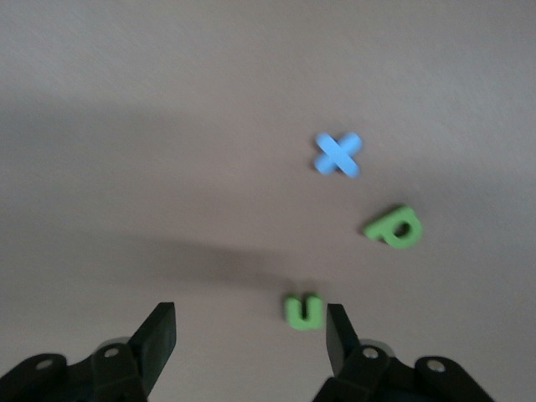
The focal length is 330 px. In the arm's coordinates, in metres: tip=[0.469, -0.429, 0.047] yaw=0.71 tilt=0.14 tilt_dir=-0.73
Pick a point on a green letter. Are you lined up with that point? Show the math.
Green letter: pixel (403, 219)
Going straight down, the gripper lands at: (253, 280)
Error right in the image: about 0.093 m
Error up in the image: about 0.042 m
Image right, in the arm's axes = (cos(yaw), sin(yaw)) = (cos(0.71), sin(0.71)) = (0.758, 0.652)
Image up, in the arm's axes = (-sin(yaw), cos(yaw)) = (-0.652, 0.758)
Move = error right * image right + error up * image up = 0.093 * (0.758, 0.652) + 0.042 * (-0.652, 0.758) = (0.043, 0.092) m
Goal = tip + move = (0.469, -0.429) + (0.043, 0.092) = (0.512, -0.337) m
Distance to move = sqrt(0.043^2 + 0.092^2) = 0.102 m
Lined up (within 0.02 m)? 0.102 >= 0.02, so no
